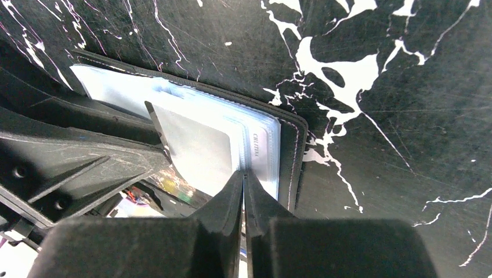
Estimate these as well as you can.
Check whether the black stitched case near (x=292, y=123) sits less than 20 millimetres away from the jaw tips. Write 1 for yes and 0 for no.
0
